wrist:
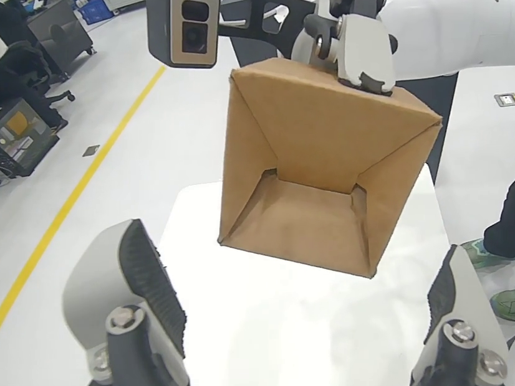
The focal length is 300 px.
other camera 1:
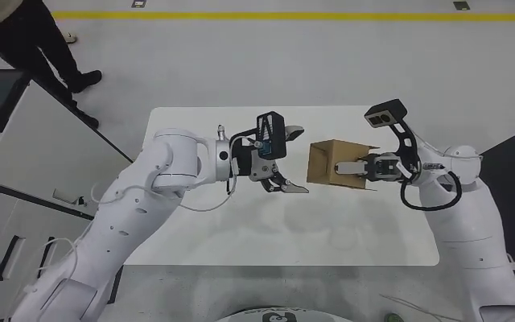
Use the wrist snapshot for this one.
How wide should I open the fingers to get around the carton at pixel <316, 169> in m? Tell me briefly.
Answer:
Just about 0.078 metres.
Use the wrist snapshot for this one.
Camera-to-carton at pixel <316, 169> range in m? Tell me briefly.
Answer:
0.135 metres or so.
